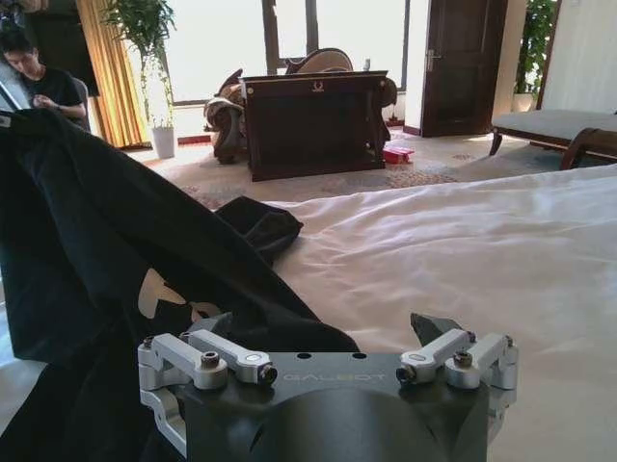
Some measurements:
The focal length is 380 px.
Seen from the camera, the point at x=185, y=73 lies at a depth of 4.48 meters.
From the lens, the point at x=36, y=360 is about 0.30 meters away.
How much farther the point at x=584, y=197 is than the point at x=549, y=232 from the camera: 0.12 meters.
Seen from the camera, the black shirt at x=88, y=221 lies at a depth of 0.32 meters.
